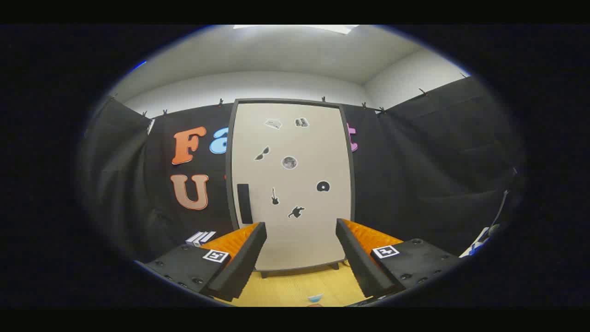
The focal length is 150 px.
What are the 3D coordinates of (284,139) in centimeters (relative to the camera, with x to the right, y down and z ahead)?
(-4.2, -11.4, 44.9)

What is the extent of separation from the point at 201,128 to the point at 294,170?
890mm

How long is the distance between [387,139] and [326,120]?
3.230ft

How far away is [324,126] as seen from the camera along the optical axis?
0.488 m

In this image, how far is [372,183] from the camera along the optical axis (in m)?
1.089

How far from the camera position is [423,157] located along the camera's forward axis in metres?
0.876

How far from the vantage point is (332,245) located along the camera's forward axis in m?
0.458

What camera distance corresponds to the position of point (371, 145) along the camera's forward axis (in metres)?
1.141

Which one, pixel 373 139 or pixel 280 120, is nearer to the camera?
pixel 280 120

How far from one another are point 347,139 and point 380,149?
0.855 m

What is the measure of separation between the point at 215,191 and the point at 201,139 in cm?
42.5

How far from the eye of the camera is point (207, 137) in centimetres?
87.8

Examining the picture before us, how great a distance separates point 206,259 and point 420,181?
4.271 ft

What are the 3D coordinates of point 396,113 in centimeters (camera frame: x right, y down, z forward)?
(90.6, -62.3, 107.7)

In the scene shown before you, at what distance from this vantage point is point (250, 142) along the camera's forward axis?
0.423 metres

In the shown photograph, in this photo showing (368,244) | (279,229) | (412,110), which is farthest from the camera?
(412,110)

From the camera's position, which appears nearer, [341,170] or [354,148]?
[341,170]

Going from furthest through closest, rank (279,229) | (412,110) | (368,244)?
(412,110) > (279,229) > (368,244)

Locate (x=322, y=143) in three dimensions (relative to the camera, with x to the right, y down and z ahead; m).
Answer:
(0.079, -0.105, 0.475)

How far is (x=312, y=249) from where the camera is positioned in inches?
17.54

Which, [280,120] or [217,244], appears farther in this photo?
[280,120]

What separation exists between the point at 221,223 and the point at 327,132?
84.1 cm

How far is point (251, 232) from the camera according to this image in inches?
4.86
